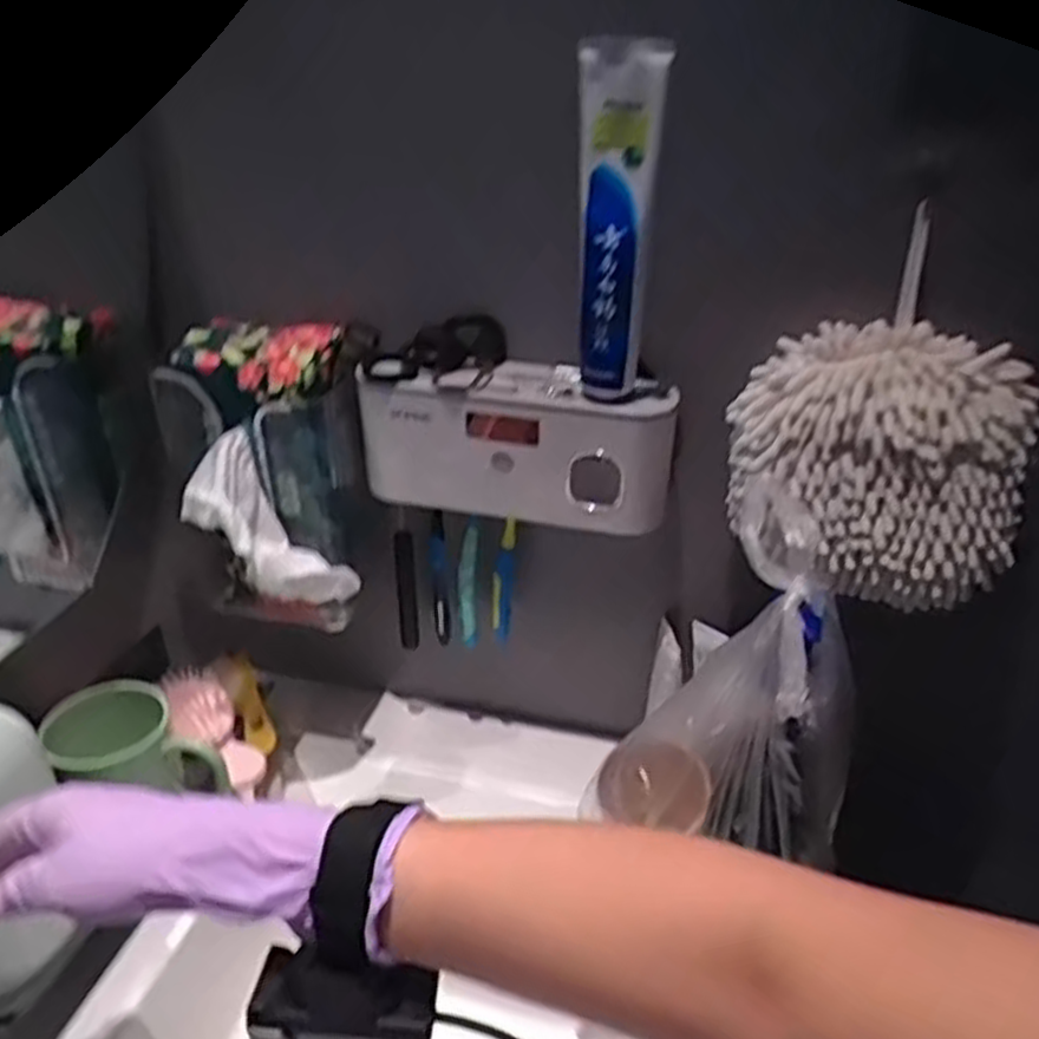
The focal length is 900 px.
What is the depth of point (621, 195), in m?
0.499
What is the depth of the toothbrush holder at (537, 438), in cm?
61.5
